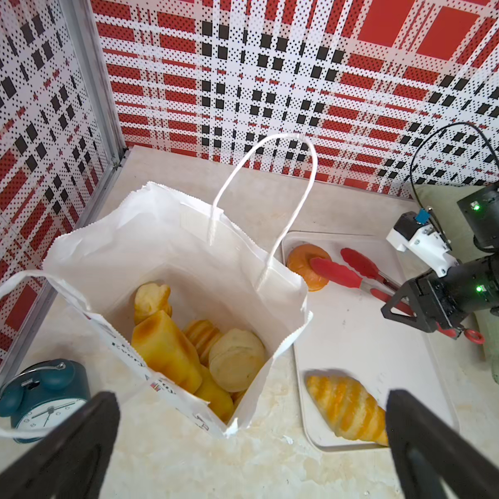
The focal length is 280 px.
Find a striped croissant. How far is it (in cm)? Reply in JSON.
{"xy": [352, 413], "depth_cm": 40.7}
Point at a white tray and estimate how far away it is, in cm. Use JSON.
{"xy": [352, 344], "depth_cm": 51.5}
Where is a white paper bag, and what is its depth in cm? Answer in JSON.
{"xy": [169, 240], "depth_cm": 35.2}
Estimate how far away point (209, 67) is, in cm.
56.4
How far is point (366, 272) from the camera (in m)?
0.532
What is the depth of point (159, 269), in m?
0.408
